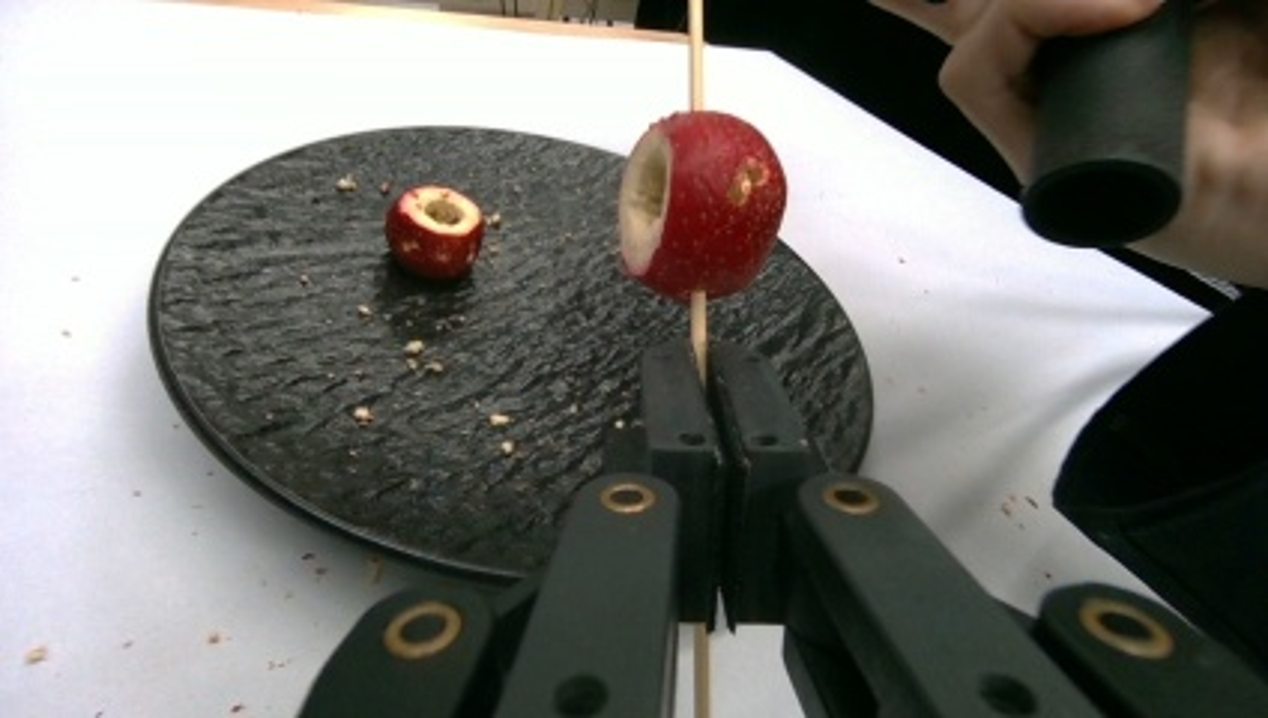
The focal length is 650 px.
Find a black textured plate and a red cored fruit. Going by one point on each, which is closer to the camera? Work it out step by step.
Black textured plate: pixel (288, 309), depth ≈ 17.5 cm
Red cored fruit: pixel (701, 180), depth ≈ 8.4 cm
Depths: 8.4 < 17.5
Closer to the camera: red cored fruit
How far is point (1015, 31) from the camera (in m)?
0.130
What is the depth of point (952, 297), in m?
0.317
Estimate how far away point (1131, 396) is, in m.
0.166
